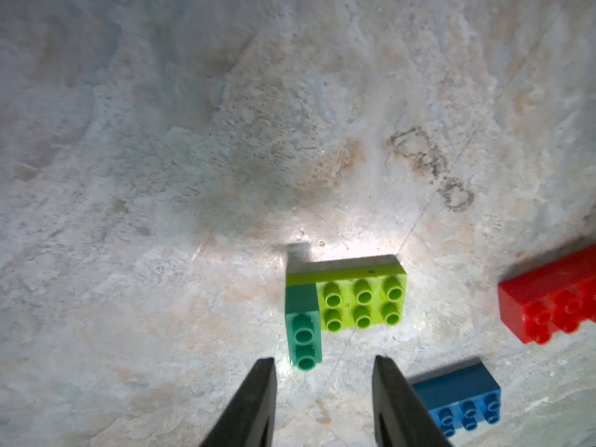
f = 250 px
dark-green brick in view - Yes.
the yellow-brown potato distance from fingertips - Not in frame.
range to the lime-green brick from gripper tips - 45 mm.
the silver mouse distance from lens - Not in view.
